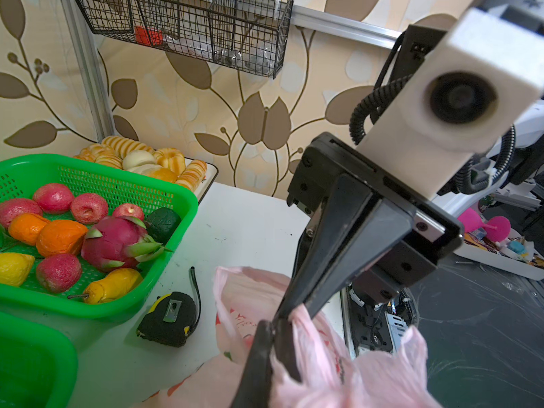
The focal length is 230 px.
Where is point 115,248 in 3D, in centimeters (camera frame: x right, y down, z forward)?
(-24.2, 6.4, 35.4)

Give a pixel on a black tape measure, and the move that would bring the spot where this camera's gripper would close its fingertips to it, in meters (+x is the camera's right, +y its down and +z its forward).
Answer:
(169, 320), offset (-0.154, 0.112, 0.248)

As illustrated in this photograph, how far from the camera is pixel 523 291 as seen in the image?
56.8 cm

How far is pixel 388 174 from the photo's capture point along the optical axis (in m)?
0.136

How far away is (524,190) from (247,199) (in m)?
1.162

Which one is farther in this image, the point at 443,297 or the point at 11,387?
the point at 443,297

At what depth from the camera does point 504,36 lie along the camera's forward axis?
2.63 inches

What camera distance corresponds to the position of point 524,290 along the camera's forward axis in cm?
57.4

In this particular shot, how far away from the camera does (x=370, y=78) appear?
1.738ft

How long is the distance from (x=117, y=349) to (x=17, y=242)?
26.9 centimetres

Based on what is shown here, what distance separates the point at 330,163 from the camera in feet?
0.438

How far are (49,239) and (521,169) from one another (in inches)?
29.53

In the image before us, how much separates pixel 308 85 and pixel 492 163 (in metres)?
0.423

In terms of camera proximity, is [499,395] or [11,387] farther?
[499,395]

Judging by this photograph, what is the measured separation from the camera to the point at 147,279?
316mm

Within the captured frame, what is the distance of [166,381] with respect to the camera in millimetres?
313

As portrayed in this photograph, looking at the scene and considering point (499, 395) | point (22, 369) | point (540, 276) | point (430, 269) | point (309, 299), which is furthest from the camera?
point (540, 276)

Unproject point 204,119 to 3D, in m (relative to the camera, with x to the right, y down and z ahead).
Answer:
(-0.195, -0.226, 0.654)
